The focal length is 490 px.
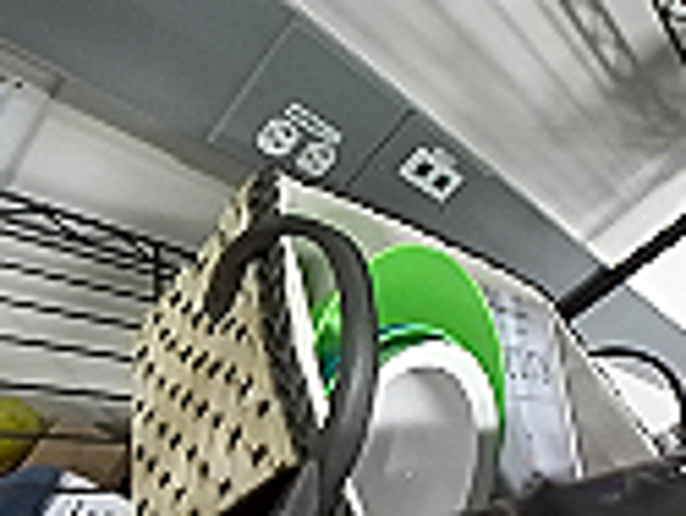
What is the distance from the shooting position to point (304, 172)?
1.424 ft

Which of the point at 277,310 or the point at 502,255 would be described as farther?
the point at 502,255

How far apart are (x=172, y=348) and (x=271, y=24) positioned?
0.743 feet

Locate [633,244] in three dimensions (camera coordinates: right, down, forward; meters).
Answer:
(0.452, -0.022, 0.733)

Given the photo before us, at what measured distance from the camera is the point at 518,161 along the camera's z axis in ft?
1.830

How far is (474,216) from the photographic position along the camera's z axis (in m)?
0.535

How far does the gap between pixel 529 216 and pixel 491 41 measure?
0.208m

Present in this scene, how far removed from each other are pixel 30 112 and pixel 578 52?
487 mm

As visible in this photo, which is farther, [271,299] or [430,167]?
[430,167]

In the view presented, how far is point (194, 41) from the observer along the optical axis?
0.342 m

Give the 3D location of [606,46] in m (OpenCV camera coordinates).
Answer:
(0.264, -0.212, 0.479)

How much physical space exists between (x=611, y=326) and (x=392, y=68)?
644 mm

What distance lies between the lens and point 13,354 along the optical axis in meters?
0.552

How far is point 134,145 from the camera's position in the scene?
429 millimetres

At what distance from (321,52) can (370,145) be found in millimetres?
93

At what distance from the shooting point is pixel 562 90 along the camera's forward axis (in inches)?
19.80

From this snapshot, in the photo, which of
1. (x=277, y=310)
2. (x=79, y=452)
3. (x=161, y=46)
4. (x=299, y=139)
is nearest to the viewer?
(x=277, y=310)

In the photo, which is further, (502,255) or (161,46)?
(502,255)

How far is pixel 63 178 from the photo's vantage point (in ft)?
1.413

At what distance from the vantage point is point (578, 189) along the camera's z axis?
0.616 meters

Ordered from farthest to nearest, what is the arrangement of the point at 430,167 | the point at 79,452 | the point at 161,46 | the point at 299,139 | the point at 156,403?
the point at 79,452, the point at 430,167, the point at 299,139, the point at 161,46, the point at 156,403

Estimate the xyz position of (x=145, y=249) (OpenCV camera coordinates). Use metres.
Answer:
(-0.187, -0.007, 0.484)

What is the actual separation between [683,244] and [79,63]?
825mm
